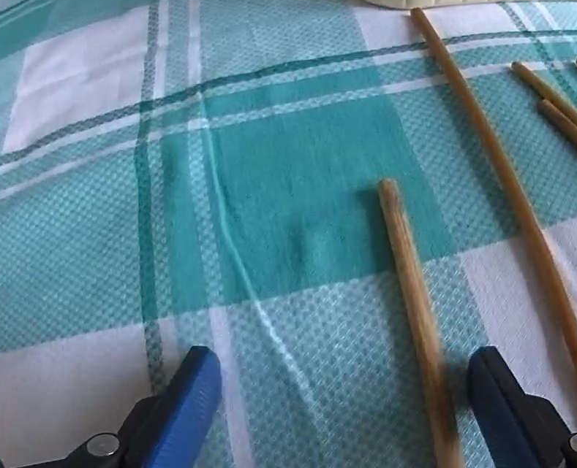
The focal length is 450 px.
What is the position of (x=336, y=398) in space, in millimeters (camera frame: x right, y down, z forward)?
(12, 44, 116)

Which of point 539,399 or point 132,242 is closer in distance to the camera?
point 539,399

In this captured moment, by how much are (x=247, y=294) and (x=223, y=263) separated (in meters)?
0.014

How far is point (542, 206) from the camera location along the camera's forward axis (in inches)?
5.27

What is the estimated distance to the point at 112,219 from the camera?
0.155m

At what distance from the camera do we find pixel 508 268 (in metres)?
0.126

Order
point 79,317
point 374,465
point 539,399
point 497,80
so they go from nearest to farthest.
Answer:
point 539,399 < point 374,465 < point 79,317 < point 497,80

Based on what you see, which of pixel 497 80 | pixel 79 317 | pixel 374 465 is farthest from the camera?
pixel 497 80

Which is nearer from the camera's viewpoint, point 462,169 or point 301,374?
point 301,374

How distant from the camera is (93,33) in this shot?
21.6 centimetres

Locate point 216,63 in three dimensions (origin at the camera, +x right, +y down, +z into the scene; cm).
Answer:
(-3.3, -7.4, 18.6)

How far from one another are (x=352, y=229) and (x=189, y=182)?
0.060m

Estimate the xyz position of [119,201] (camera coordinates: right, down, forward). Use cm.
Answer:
(-6.2, -1.2, 15.8)

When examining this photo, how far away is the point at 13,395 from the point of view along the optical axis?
0.418ft

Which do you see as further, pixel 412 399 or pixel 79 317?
pixel 79 317

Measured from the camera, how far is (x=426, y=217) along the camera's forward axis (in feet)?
0.454

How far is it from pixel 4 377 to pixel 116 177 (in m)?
0.085

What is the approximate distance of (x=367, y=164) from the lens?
15.1 cm

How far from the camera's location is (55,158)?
0.174 m

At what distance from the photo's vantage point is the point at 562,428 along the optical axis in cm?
7.1

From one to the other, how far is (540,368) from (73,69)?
23.8 cm

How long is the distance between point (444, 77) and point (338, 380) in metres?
0.124

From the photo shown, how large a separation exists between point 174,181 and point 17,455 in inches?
4.39
